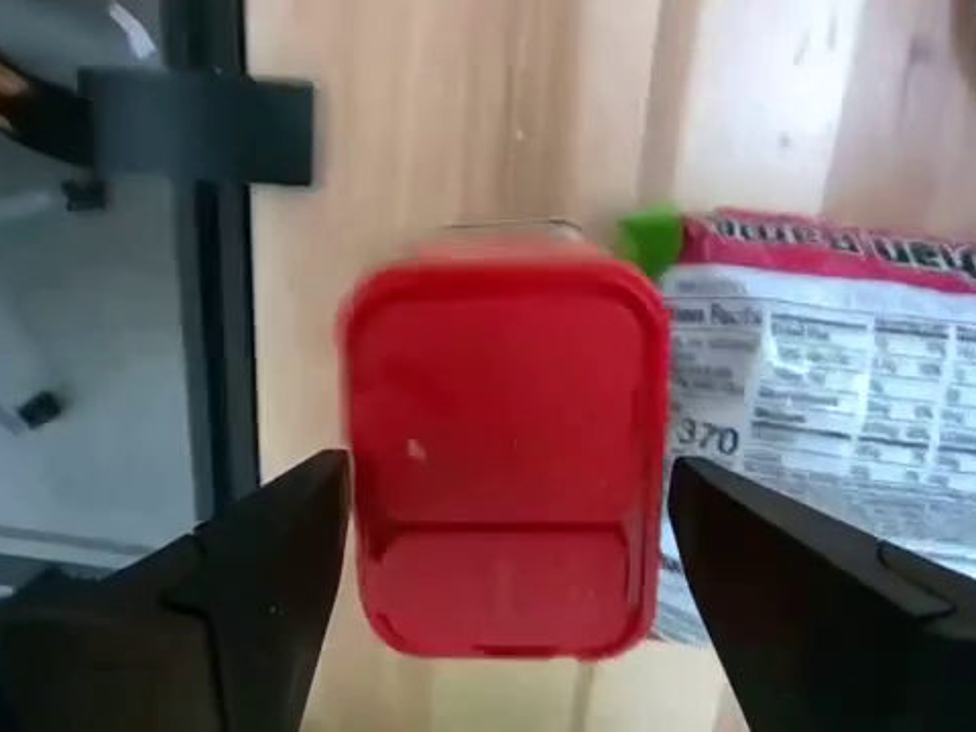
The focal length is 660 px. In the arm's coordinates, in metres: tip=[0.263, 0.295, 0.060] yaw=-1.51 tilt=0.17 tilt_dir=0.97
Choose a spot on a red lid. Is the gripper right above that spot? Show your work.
Red lid: at (507, 352)
Going straight down, the gripper lands at: (516, 481)
Gap right in the picture ~ -0.002 m
Gap up in the picture ~ 0.024 m
Picture right, in the arm's axes = (cos(yaw), sin(yaw)) = (cos(-1.51), sin(-1.51)) = (0.061, -0.998)
Picture up, in the arm's axes = (-sin(yaw), cos(yaw)) = (0.998, 0.061)
Move = gap right * picture right + gap up * picture up = -0.002 * (0.061, -0.998) + 0.024 * (0.998, 0.061) = (0.024, 0.003) m
New position = tip + move = (0.263, 0.295) + (0.024, 0.003) = (0.287, 0.298) m
Distance to move = sqrt(0.024**2 + 0.003**2) = 0.024 m
Lined up (within 0.02 m)? 0.024 >= 0.02, so no
